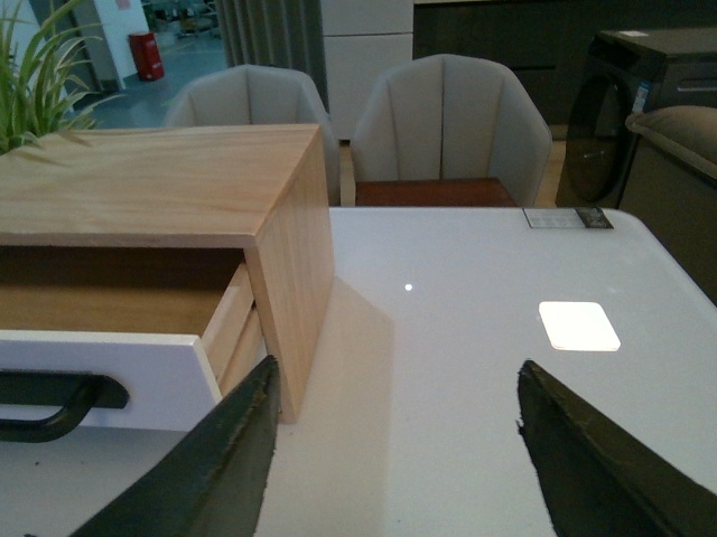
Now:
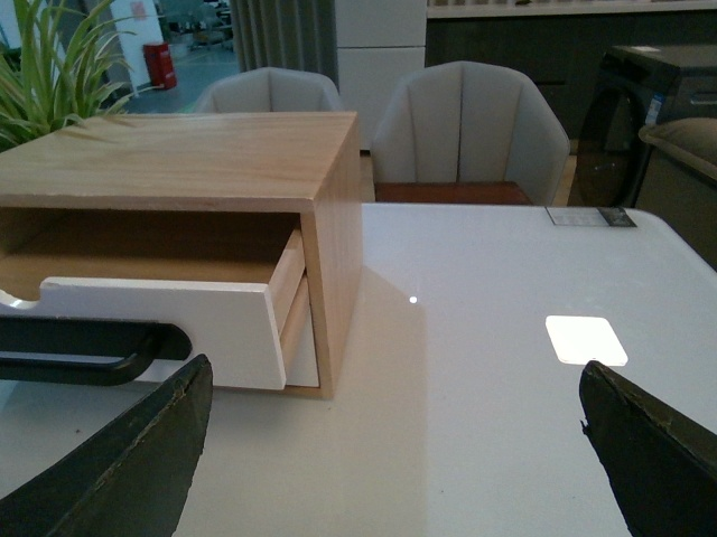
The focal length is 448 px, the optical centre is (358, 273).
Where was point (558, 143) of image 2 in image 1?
[540, 138]
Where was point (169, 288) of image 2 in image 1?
[98, 341]
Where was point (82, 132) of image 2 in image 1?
[36, 153]
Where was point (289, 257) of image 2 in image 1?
[231, 296]
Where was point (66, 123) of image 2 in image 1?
[23, 142]
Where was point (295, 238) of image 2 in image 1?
[240, 273]
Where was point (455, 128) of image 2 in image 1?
[436, 123]
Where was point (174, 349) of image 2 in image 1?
[110, 398]
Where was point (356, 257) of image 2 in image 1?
[324, 271]
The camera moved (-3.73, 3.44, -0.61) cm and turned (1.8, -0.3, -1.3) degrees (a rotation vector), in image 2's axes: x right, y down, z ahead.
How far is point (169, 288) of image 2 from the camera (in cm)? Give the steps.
Same point in image 1: (98, 341)
Lens distortion: small
Corrected for the turn = (98, 341) rotated by (-1.8, 0.3, 1.3) degrees = (98, 349)
Parallax in x = 98 - 169 = -71 px
Pixels from centre = 98 - 358 = -260 px
Depth = (focal length · move right - pixels from centre · move ahead) / parallax = (448 · (-3.73) - (-260) · (-0.61)) / (-71) = (-1671.04 - 158.6) / (-71) = -1829.64 / (-71) = 25.8 cm
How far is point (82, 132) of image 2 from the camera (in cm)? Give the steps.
Same point in image 1: (36, 153)
Lens distortion: small
Corrected for the turn = (36, 153) rotated by (-1.8, 0.3, 1.3) degrees = (45, 161)
Parallax in x = 45 - 82 = -37 px
Pixels from centre = 45 - 358 = -313 px
Depth = (focal length · move right - pixels from centre · move ahead) / parallax = (448 · (-3.73) - (-313) · (-0.61)) / (-37) = (-1671.04 - 190.93) / (-37) = -1861.97 / (-37) = 50.3 cm
